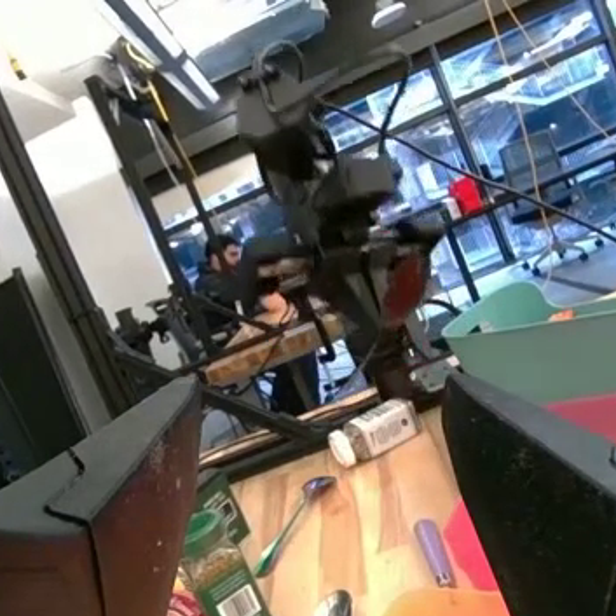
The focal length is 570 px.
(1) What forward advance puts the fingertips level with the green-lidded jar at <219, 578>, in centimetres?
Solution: 22.5 centimetres
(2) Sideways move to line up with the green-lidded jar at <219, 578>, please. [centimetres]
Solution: 5.7 centimetres left
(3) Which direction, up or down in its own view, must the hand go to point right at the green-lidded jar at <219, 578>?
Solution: down
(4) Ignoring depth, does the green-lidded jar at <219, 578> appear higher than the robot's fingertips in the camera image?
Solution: no
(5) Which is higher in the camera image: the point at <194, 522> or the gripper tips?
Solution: the gripper tips
